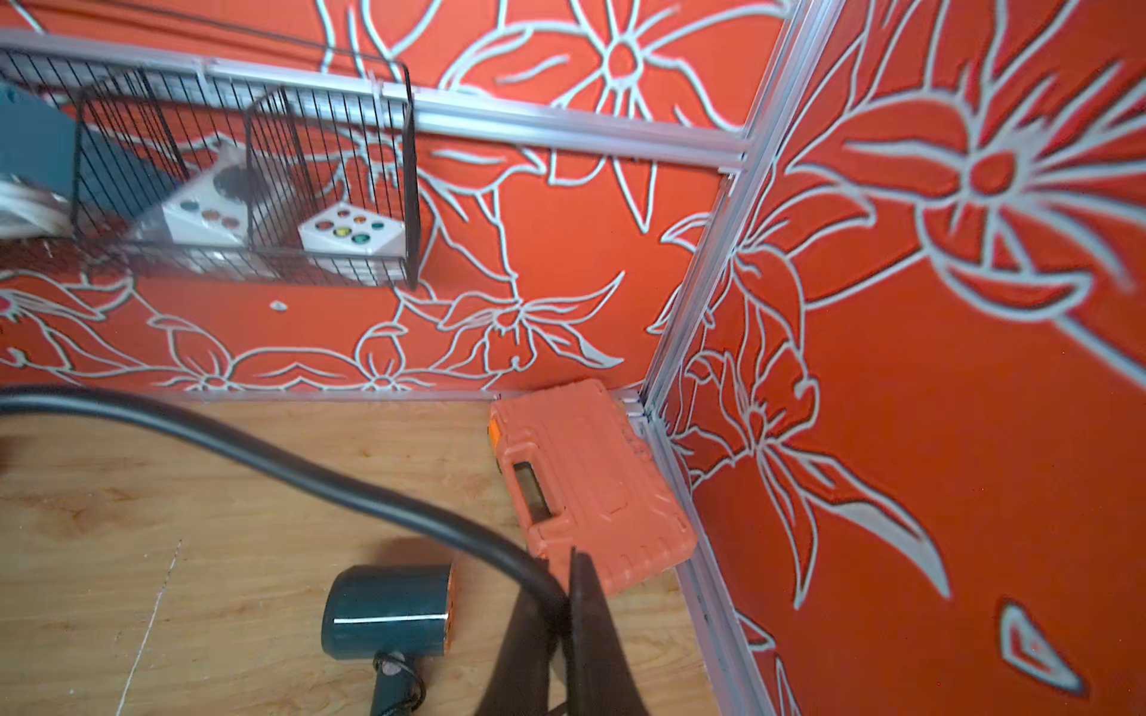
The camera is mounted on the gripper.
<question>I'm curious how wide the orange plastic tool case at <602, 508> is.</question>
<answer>The breadth of the orange plastic tool case at <602, 508> is about 19.1 centimeters.</answer>
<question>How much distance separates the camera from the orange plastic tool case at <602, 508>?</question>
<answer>Seen from the camera, the orange plastic tool case at <602, 508> lies at a depth of 48.4 centimeters.</answer>
